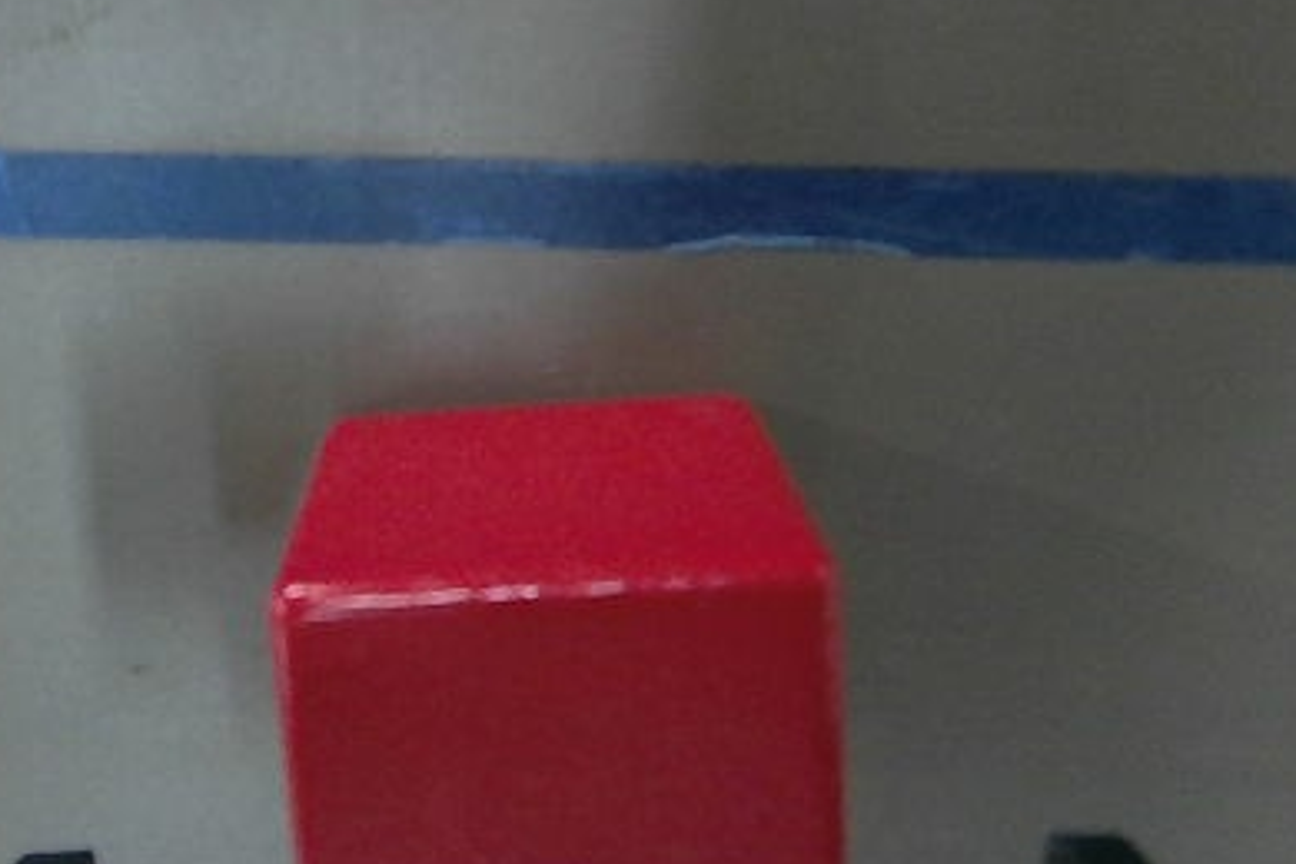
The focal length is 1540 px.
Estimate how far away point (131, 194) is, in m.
0.172
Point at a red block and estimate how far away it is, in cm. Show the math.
Location: (553, 619)
Edges: (288, 741), (839, 717)
Size in the image = √((839 − 288)² + (741 − 717)²) = 552 px
True size ≈ 4.7 cm
Depth = focal length × true size ÷ size in the image = 1540 × 4.7 ÷ 552 = 13.1 cm
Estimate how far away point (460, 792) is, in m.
0.133
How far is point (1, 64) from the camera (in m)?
0.170
